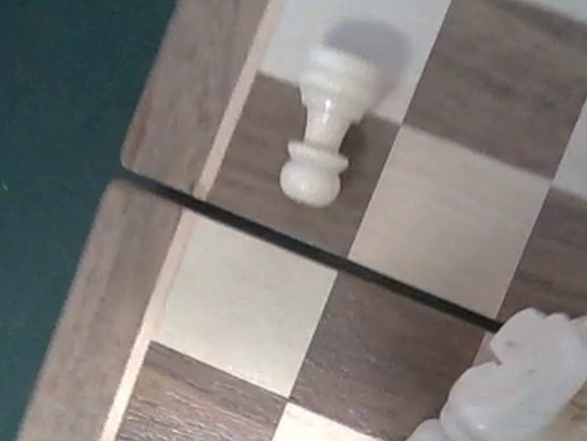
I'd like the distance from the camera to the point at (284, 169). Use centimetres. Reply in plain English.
From the viewpoint of this photo, the point at (284, 169) is 13.7 centimetres away.

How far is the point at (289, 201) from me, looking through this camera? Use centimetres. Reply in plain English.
The depth of the point at (289, 201) is 14.3 centimetres.

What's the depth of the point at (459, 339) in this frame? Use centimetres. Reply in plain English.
The point at (459, 339) sits 13.5 centimetres from the camera.

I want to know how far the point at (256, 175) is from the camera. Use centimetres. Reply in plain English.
From where the picture was taken, the point at (256, 175) is about 14.5 centimetres away.

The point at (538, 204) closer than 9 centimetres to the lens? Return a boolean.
False

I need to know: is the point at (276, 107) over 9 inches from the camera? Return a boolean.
False

